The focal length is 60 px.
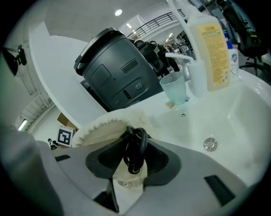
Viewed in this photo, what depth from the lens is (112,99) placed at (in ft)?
1.761

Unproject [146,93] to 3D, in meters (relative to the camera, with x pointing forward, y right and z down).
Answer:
(0.497, 0.086, -0.104)

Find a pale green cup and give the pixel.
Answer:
[174, 87]

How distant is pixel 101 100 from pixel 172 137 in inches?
25.77

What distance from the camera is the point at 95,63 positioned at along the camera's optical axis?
38.0cm

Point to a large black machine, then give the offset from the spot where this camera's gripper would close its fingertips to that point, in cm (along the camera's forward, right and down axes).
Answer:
[118, 71], offset (30.9, -11.5, -30.7)

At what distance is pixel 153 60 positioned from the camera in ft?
3.558

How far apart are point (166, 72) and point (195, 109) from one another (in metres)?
1.474

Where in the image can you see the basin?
(237, 118)

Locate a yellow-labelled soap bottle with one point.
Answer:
(210, 51)

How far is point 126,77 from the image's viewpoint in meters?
0.437

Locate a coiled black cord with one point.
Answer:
(134,146)

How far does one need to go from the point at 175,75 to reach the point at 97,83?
53.6 cm

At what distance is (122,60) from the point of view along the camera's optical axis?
38.3 centimetres

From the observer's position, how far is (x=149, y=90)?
48.4 cm

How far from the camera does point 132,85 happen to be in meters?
0.465

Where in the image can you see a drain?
(210, 144)

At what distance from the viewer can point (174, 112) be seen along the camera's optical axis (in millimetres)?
213

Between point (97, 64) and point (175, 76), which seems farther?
point (97, 64)

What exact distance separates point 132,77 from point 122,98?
0.602 ft

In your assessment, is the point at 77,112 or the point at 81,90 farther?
the point at 81,90

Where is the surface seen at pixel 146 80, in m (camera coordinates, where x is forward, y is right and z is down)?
(0.455, 0.084, -0.196)

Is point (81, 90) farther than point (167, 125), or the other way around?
point (81, 90)
